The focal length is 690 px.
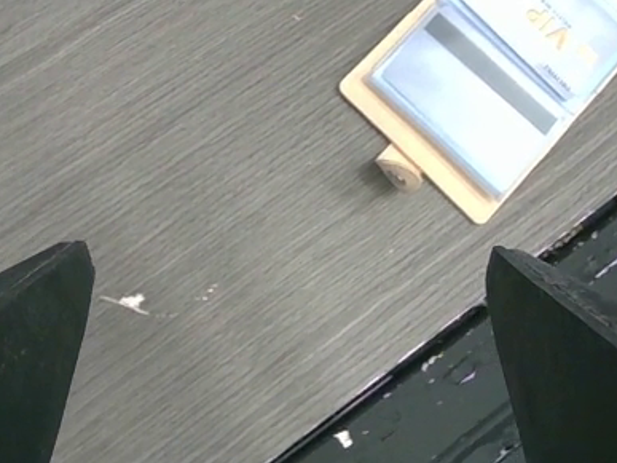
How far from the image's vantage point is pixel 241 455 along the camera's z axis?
33.4cm

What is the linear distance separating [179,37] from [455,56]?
5.63 inches

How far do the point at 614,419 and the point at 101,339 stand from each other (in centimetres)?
27.4

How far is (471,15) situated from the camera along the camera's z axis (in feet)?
1.173

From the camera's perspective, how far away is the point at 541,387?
0.120 metres

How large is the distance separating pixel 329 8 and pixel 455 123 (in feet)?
0.293

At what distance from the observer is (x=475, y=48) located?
1.168 ft

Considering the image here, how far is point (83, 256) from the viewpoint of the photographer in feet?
0.488

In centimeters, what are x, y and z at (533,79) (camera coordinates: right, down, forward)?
(11.9, -8.1, 36.0)

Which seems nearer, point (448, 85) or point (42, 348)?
point (42, 348)

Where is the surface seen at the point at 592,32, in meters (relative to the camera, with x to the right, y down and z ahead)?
(0.155, -0.108, 0.369)

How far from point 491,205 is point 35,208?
0.746 feet

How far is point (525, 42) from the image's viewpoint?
0.360m

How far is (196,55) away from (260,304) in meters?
0.129

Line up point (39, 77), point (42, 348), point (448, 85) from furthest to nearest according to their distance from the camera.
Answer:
point (448, 85) > point (39, 77) > point (42, 348)

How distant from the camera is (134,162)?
1.102 ft

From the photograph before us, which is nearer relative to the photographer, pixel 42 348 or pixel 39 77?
pixel 42 348

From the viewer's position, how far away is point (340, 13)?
35.6cm

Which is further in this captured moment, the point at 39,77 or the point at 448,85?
the point at 448,85

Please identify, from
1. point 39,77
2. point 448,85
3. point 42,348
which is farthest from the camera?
point 448,85

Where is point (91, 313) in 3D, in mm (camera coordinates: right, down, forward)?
(-103, 38, 328)

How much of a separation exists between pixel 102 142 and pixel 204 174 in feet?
0.171

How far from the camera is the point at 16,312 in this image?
0.111m
